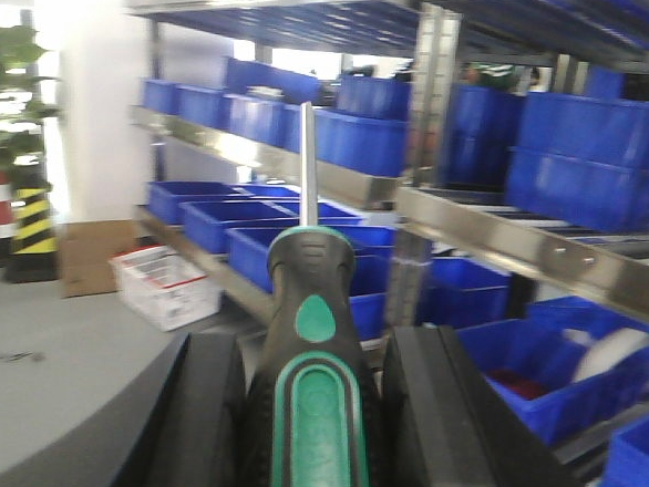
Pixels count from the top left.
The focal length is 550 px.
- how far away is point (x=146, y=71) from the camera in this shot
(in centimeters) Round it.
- 282 cm
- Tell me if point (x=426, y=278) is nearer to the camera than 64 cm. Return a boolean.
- false
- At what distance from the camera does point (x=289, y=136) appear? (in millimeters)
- 1714 mm
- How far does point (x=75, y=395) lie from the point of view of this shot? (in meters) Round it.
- 1.94 m
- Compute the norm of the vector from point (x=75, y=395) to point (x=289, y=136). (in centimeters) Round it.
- 118 cm
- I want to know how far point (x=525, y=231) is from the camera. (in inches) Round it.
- 42 in
